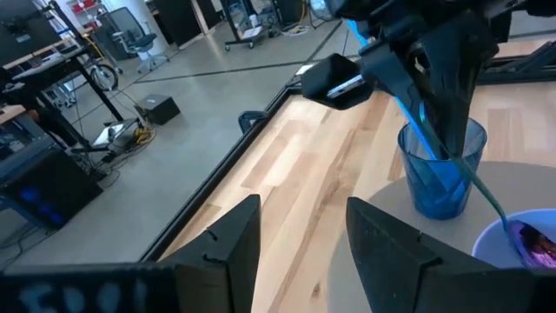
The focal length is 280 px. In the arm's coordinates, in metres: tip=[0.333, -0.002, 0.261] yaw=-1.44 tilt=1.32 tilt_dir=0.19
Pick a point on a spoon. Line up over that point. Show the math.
Spoon: at (535, 247)
Where the gripper would land: below the image
Error right in the image: about 0.187 m
Error up in the image: about 0.086 m
Image right, in the arm's axes = (cos(yaw), sin(yaw)) = (cos(-1.44), sin(-1.44)) = (0.130, -0.991)
Image up, in the arm's axes = (-sin(yaw), cos(yaw)) = (0.991, 0.130)
Move = error right * image right + error up * image up = 0.187 * (0.130, -0.991) + 0.086 * (0.991, 0.130) = (0.110, -0.174) m
Target = tip + move = (0.333, -0.002) + (0.110, -0.174) = (0.443, -0.176) m
Length of the move = sqrt(0.110^2 + (-0.174)^2) = 0.206 m
Lined up before the move (within 0.02 m)? 0.206 >= 0.02, so no
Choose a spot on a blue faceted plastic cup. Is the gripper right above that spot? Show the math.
Blue faceted plastic cup: at (439, 186)
Where the gripper would land: below the image
Error right in the image: about 0.134 m
Error up in the image: about 0.164 m
Image right, in the arm's axes = (cos(yaw), sin(yaw)) = (cos(-1.44), sin(-1.44)) = (0.130, -0.991)
Image up, in the arm's axes = (-sin(yaw), cos(yaw)) = (0.991, 0.130)
Move = error right * image right + error up * image up = 0.134 * (0.130, -0.991) + 0.164 * (0.991, 0.130) = (0.180, -0.111) m
Target = tip + move = (0.333, -0.002) + (0.180, -0.111) = (0.513, -0.113) m
Length of the move = sqrt(0.180^2 + (-0.111)^2) = 0.211 m
Lined up (within 0.02 m)? 0.211 >= 0.02, so no
